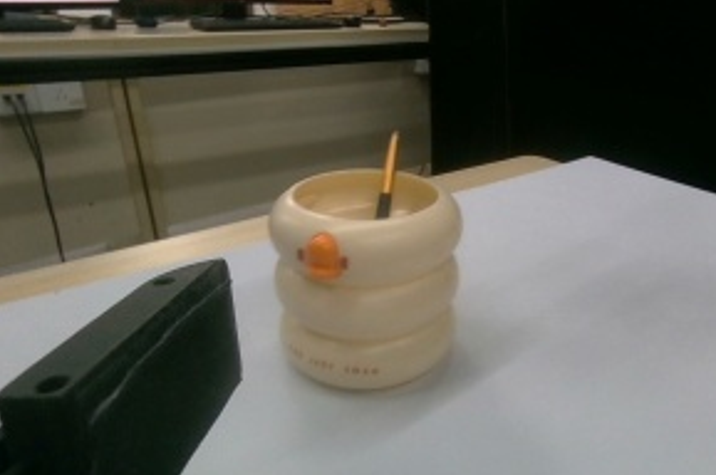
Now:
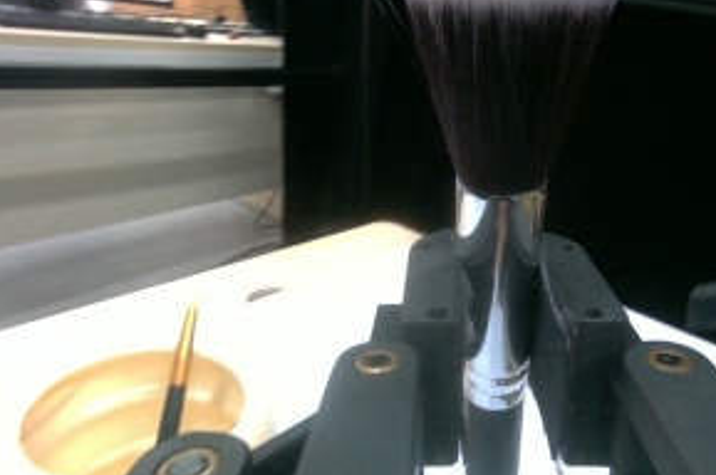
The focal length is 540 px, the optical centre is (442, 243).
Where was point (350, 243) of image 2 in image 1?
[500, 170]
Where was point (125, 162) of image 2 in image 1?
[298, 141]
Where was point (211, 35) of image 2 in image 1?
[365, 25]
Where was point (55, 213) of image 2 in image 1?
[247, 187]
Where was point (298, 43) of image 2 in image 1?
[443, 17]
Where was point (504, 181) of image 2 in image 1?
moved
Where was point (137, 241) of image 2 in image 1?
hidden
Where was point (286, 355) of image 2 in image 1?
hidden
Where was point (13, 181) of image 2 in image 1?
[217, 160]
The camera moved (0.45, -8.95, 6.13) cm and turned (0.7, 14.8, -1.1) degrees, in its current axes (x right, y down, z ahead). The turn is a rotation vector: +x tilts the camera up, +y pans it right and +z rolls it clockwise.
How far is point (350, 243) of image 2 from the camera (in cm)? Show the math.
In image 1: (500, 170)
Lens distortion: small
Corrected for the turn = (500, 170) rotated by (-0.7, -14.8, 1.1) degrees = (361, 176)
Disparity in y = 176 − 243 = -67 px
Pixels from centre = 176 − 243 = -67 px
Depth = (focal length × move down − pixels from centre × move ahead) / disparity = (540 × (-8.95) − (-67) × 6.13) / (-67) = (-4833 − (-410.71)) / (-67) = -4422.29 / (-67) = 66.0 cm
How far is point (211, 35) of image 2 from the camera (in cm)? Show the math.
In image 1: (365, 25)
Lens distortion: small
Corrected for the turn = (365, 25) rotated by (-0.7, -14.8, 1.1) degrees = (219, 14)
Disparity in y = 14 − 35 = -21 px
Pixels from centre = 14 − 243 = -229 px
Depth = (focal length × move down − pixels from centre × move ahead) / disparity = (540 × (-8.95) − (-229) × 6.13) / (-21) = (-4833 − (-1403.77)) / (-21) = -3429.23 / (-21) = 163.3 cm
